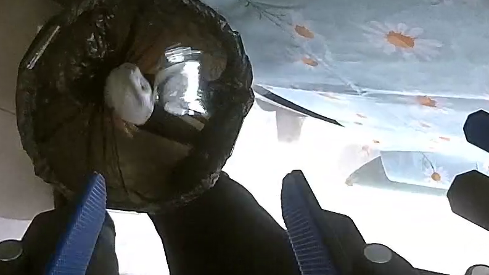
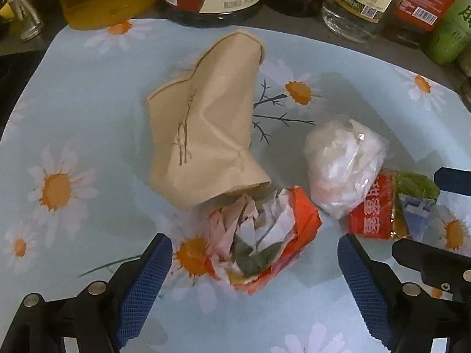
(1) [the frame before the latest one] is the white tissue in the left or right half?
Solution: left
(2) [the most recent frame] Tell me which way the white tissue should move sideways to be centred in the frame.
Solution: left
